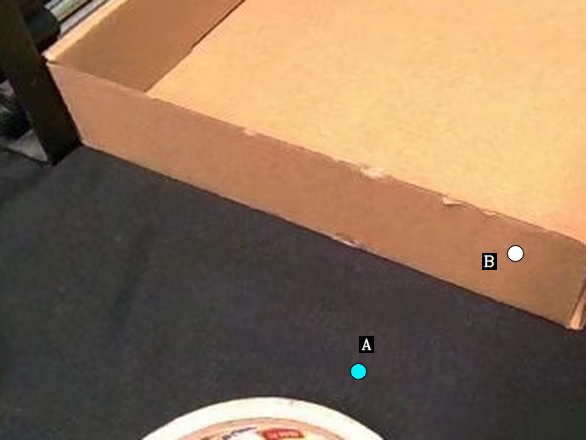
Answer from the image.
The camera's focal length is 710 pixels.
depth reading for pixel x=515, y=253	19.3 cm.
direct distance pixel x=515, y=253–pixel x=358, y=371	5.7 cm.
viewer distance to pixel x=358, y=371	20.3 cm.
